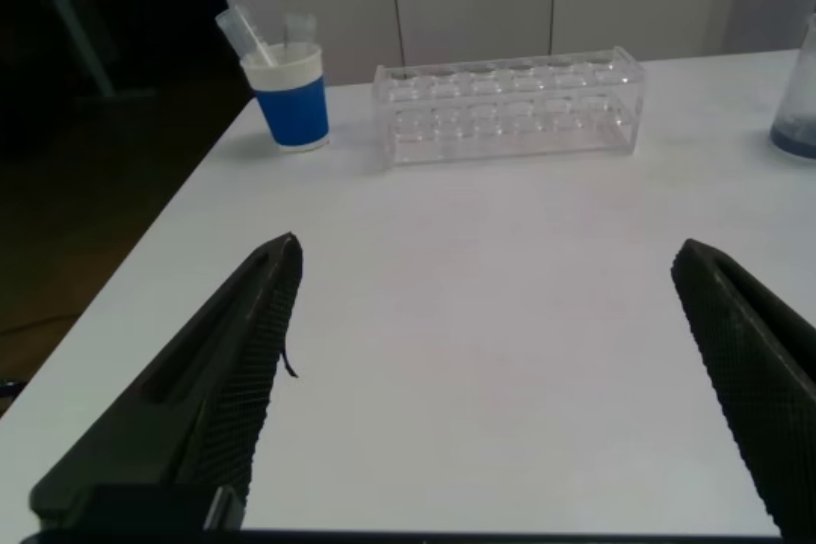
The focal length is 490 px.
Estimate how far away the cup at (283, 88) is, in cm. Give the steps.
Actual size ≈ 11.0 cm
Edges: (279, 44), (289, 152)
Apparent size = √((289 − 279)² + (152 − 44)²) = 108 px
Distance = focal length × actual size ÷ apparent size = 490 × 11.0 ÷ 108 = 49.9 cm
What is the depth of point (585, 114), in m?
0.445
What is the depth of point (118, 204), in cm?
203.1
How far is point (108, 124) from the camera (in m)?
2.655
